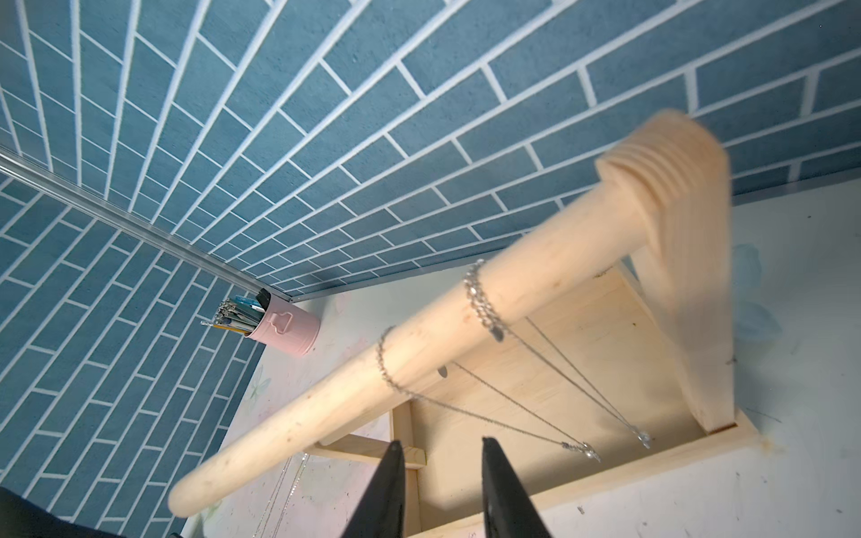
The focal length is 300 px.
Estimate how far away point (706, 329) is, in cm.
10.2
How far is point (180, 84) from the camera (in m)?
0.341
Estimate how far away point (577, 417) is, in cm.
27.3
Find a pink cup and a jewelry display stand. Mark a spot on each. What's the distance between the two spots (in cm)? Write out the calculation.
Pink cup: pixel (288, 327), depth ≈ 62.1 cm
Jewelry display stand: pixel (668, 189), depth ≈ 6.5 cm
Difference across the image ≈ 36.8 cm
Depth difference = 62.1 - 6.5 = 55.6 cm
Straight-line distance = √(difference across the image² + depth difference²) = √(36.8² + 55.6²) = 66.7 cm
